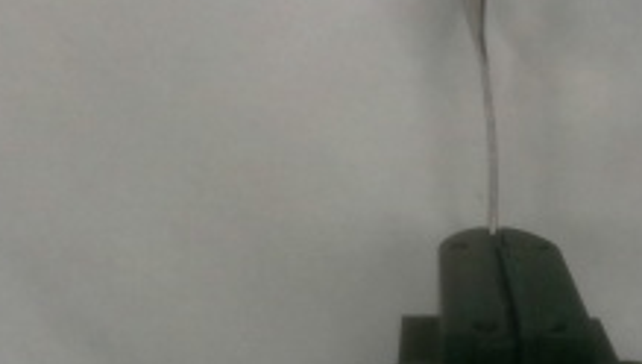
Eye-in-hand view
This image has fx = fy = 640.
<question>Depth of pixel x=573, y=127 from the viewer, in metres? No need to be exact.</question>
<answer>0.11</answer>
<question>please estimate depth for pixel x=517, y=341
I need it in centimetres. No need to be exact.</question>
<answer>7</answer>
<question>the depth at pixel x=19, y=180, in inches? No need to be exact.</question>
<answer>5</answer>
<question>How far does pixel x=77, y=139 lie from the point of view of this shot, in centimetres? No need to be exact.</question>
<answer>14</answer>
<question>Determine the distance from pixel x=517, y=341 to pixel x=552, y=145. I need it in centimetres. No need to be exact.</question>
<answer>5</answer>
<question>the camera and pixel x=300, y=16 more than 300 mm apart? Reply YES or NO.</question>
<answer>NO.</answer>
